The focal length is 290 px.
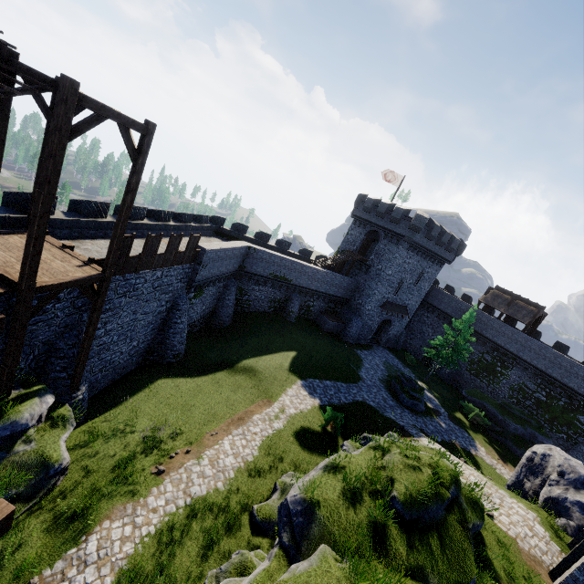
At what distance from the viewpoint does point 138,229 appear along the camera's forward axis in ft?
62.3

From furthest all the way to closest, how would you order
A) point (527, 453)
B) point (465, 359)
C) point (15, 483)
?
point (465, 359) > point (527, 453) > point (15, 483)

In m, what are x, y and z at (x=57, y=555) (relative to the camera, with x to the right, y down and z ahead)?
(-7.24, 8.11, 8.99)

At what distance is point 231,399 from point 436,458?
1255 centimetres

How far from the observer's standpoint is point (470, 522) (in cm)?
1012

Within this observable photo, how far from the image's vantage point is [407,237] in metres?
33.2

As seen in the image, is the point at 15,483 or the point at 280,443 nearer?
the point at 15,483

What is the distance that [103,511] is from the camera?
1022 centimetres

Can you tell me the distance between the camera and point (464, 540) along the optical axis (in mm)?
9547

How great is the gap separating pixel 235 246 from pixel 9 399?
17.4m

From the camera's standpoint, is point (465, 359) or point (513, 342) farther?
point (513, 342)

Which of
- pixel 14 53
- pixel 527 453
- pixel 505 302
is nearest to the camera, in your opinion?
pixel 14 53

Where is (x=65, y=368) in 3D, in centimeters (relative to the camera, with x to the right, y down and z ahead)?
(-999, 336, 1287)

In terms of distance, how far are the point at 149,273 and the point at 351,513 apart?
14533mm

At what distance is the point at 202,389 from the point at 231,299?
35.0 ft

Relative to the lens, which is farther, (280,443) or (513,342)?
(513,342)

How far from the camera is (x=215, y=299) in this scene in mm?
28234

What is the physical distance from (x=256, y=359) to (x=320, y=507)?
16442 mm

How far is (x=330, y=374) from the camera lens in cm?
2612

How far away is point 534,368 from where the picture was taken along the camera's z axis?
33.3 m

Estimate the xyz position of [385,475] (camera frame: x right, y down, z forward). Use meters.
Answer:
(3.36, 6.61, 10.50)

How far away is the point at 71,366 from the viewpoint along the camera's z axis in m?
13.1

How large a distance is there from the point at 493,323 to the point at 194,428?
124 ft
